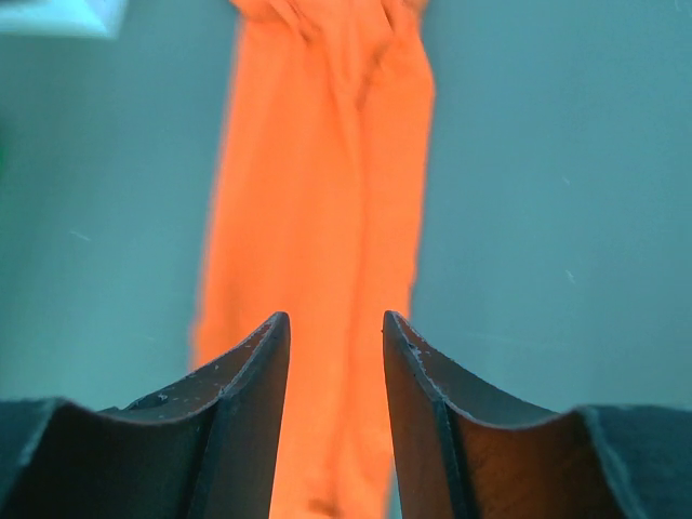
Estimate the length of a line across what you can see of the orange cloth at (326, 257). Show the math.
Physical span ≈ 18.1 cm
Edges: (208, 244), (414, 268)
Apparent span = √((414 - 208)² + (268 - 244)²) = 207 px
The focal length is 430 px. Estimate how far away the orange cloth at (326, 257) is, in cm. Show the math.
Distance from the camera = focal length · physical span / apparent span = 430 · 18.1 / 207 = 37.6 cm
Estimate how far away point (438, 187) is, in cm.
37.8
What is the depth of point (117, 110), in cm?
42.0
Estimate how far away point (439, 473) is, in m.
0.07
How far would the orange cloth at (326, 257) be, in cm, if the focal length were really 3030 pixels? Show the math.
Distance from the camera = focal length · physical span / apparent span = 3030 · 18.1 / 207 = 264.9 cm
